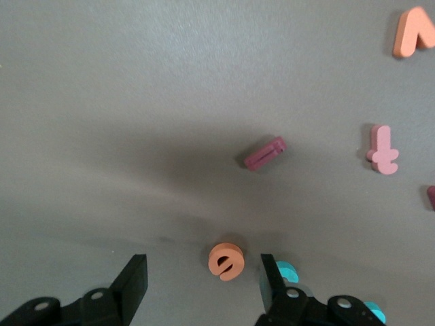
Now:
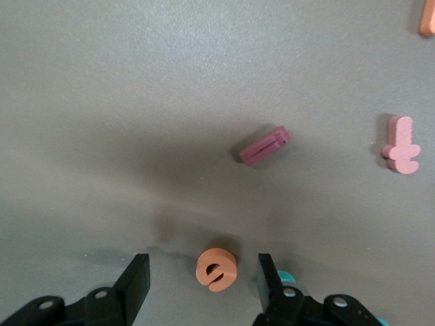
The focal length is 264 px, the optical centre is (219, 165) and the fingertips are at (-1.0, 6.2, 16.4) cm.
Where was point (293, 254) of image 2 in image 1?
[294, 247]
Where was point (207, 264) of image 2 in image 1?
[218, 256]
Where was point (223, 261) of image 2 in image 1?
[232, 254]
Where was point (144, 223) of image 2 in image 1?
[154, 217]
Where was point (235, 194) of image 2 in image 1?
[241, 195]
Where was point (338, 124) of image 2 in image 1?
[328, 133]
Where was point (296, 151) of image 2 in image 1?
[292, 157]
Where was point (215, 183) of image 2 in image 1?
[223, 186]
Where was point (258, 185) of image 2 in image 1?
[261, 188]
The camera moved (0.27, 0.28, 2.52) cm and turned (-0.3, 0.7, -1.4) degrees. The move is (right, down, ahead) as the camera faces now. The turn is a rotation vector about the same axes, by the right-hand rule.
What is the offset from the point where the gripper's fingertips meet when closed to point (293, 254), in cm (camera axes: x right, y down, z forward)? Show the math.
Match in image 1: (294, 247)
Lens distortion: small
Corrected for the turn = (294, 247) rotated by (0.3, -0.7, 1.4) degrees = (288, 247)
Shift in y = 247 - 254 = -7 px, too small to triangulate
Depth by eye ~ 16.7 cm
Right of the camera = (x - centre x) * depth / focal length = (293 - 219) * 16.7 / 264 = 4.7 cm
Down from the camera = (y - centre y) * depth / focal length = (254 - 165) * 16.7 / 264 = 5.6 cm
From the fingertips = (right, down, depth) - fingertips = (4.7, 5.6, 16.7) - (-1.0, 6.2, 16.4) = (5.7, -0.6, 0.3) cm
Would the fingertips close on that exact spot? no
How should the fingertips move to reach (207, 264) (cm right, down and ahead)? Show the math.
Match in image 1: (218, 256)
Lens distortion: small
Corrected for the turn = (218, 256) rotated by (0.3, -0.7, 1.4) degrees = (213, 254)
Shift in y = 254 - 264 = -10 px
Pixels from centre = 254 - 165 = 89 px
Depth = (focal length * move down - pixels from centre * move ahead) / shift = (264 * 0.28 - 89 * 2.52) / (-10) = (73.92 - 224.28) / (-10) = -150.36 / (-10) = 15.0 cm
Right of the camera = (x - centre x) * depth / focal length = (207 - 219) * 15.0 / 264 = -0.7 cm
Down from the camera = (y - centre y) * depth / focal length = (264 - 165) * 15.0 / 264 = 5.6 cm
From the fingertips = (right, down, depth) - fingertips = (-0.7, 5.6, 15.0) - (-1.0, 6.2, 16.4) = (0.3, -0.6, -1.4) cm
Would the fingertips close on that exact spot? yes
